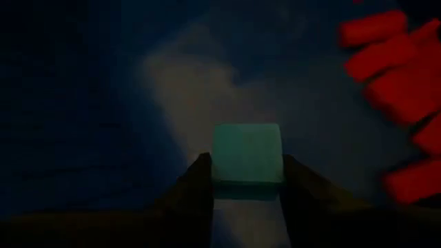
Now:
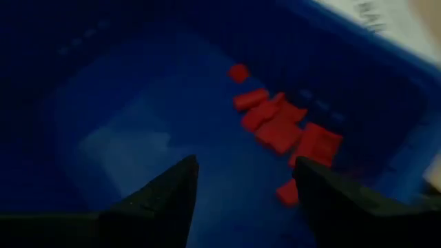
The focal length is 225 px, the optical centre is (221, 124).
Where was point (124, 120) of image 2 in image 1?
[181, 43]
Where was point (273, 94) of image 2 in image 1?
[417, 23]
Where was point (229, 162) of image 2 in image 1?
[316, 121]
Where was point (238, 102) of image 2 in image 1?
[349, 33]
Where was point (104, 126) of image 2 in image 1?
[157, 49]
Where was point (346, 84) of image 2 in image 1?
out of view
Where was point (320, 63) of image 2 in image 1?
out of view
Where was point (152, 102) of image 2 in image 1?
[219, 22]
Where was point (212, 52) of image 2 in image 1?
out of view
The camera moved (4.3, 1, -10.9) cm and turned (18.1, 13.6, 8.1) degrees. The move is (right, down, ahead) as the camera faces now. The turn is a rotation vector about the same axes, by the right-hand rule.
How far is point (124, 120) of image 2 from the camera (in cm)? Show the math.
In image 1: (181, 43)
Lens distortion: small
Without the rotation = (181, 43) rotated by (-18.1, -13.6, -8.1) degrees = (120, 125)
Disparity in y = 125 - 120 = 5 px, too small to triangulate
Depth ≈ 43.9 cm
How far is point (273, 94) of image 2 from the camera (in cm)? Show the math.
In image 1: (417, 23)
Lens distortion: small
Without the rotation = (417, 23) rotated by (-18.1, -13.6, -8.1) degrees = (318, 91)
Disparity in x = 318 - 273 = 45 px
Pixels from centre = 318 - 221 = 97 px
Depth = (focal length * move right - pixels from centre * move ahead) / disparity = (225 * 4.3 - 97 * (-10.9)) / 45 = (967.5 - (-1057.3)) / 45 = 2024.8 / 45 = 45.0 cm
